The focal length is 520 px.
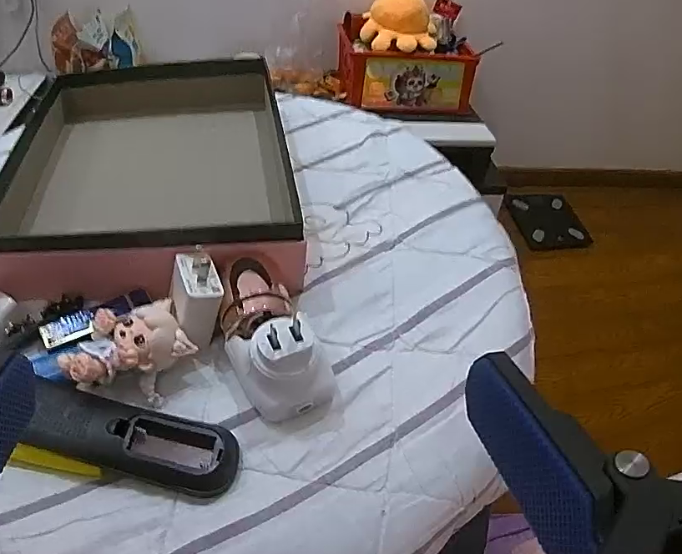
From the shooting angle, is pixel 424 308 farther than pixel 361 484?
Yes

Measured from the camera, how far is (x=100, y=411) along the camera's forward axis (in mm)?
256

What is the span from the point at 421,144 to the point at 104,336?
366 millimetres

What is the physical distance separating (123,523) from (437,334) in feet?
0.742

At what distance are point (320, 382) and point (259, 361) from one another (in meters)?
0.038

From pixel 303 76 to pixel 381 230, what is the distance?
98.1cm

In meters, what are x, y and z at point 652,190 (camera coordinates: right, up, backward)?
(1.338, 0.309, -1.878)

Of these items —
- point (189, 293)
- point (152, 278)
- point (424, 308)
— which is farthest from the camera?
point (424, 308)

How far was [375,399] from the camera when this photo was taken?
0.305 meters

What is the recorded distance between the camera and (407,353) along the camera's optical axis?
332mm

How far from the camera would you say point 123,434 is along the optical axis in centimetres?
25.5

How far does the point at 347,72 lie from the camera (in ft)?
3.925

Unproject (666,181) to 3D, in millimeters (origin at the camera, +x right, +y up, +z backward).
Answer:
(1421, 346, -1870)

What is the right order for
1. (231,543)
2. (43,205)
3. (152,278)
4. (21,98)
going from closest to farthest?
(231,543) → (152,278) → (43,205) → (21,98)

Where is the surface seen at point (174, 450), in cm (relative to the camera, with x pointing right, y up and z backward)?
(-8.6, -9.6, -25.9)

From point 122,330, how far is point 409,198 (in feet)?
0.891

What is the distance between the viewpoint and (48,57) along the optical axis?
1.176 metres

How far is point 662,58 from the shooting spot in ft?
4.809

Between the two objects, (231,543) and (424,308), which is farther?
(424,308)

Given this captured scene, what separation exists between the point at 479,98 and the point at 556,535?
158.2cm

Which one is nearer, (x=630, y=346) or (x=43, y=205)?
(x=43, y=205)

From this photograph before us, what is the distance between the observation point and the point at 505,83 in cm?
146.7

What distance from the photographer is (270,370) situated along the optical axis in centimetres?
26.9
